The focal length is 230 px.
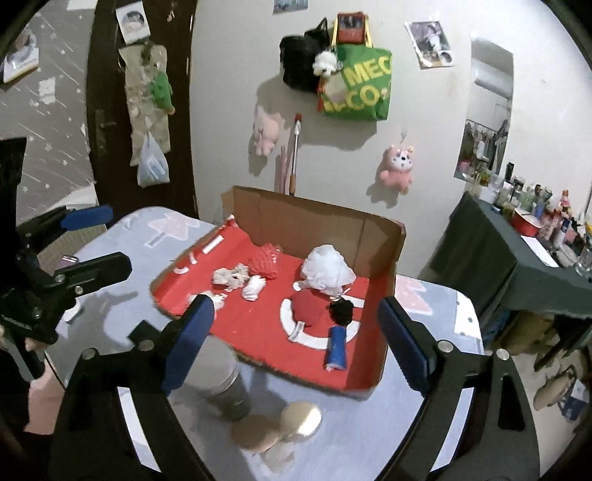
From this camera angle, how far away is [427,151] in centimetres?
100.1

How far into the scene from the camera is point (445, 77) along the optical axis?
754 mm

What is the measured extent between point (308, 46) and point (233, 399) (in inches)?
46.07

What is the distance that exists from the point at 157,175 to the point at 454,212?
174.0 centimetres

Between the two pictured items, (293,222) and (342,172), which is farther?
(342,172)

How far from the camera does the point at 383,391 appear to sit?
9.80 inches

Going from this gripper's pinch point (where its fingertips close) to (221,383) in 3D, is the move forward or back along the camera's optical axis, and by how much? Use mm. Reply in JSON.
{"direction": "forward", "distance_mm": 24}

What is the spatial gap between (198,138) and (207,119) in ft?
0.58

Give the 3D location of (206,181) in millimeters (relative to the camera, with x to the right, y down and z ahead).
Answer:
(-671, -423, 1632)

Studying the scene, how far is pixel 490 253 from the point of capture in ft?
2.10

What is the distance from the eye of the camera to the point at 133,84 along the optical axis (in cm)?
81.9

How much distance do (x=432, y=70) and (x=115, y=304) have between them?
1.49 meters

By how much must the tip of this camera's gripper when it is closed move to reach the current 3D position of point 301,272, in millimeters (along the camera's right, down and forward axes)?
(13, 32, 301)

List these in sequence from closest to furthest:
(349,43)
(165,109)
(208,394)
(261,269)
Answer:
(208,394) → (261,269) → (349,43) → (165,109)

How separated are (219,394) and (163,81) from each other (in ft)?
4.88

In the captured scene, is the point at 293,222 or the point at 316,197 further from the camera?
the point at 316,197

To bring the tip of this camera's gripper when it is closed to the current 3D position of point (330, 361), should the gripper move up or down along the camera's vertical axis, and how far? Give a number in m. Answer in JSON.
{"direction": "down", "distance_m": 0.136}

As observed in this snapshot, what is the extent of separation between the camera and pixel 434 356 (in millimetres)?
61

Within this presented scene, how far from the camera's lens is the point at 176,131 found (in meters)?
1.31

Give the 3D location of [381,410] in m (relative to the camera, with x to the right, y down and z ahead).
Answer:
(0.117, 0.234, 0.225)

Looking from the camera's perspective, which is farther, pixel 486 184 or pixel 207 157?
pixel 207 157

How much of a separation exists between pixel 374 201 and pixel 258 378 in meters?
1.18

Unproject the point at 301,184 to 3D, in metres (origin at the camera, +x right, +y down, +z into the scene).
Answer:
(0.047, -0.318, 1.373)

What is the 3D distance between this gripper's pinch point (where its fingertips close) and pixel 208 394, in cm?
12.7

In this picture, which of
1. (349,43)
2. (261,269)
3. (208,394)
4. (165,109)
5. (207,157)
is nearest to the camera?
(208,394)

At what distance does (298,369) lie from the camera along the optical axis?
28.0 centimetres

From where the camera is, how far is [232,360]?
173 millimetres
